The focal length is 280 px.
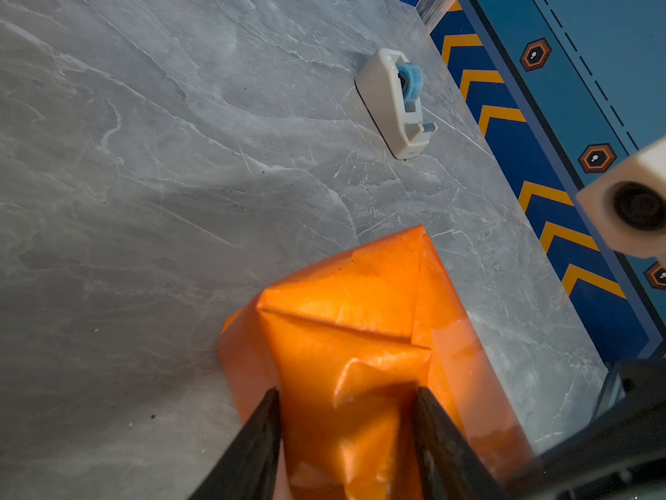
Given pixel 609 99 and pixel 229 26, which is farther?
pixel 609 99

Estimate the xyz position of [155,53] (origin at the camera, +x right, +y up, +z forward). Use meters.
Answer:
(-0.146, 0.153, 0.238)

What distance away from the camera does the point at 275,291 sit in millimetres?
85

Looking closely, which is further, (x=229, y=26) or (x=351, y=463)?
(x=229, y=26)

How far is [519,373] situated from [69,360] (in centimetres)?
41.0

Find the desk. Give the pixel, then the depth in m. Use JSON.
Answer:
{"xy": [131, 173], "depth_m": 0.200}

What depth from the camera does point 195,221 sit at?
0.210 m

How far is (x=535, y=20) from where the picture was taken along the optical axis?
45.5 centimetres

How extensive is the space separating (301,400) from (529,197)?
604mm

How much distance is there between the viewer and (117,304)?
0.174 m

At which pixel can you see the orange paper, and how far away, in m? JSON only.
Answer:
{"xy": [348, 311], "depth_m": 0.091}

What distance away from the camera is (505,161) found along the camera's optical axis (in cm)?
53.7

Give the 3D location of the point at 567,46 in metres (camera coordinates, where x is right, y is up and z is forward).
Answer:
(0.384, 0.311, 0.431)

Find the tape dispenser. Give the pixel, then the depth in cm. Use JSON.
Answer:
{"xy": [394, 103], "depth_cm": 32.4}

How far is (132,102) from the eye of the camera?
0.216m

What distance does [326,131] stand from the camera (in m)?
0.304

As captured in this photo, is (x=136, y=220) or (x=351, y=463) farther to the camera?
(x=136, y=220)

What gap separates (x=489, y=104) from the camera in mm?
537

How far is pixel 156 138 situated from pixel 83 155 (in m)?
0.045

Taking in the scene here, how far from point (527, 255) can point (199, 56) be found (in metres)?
0.494
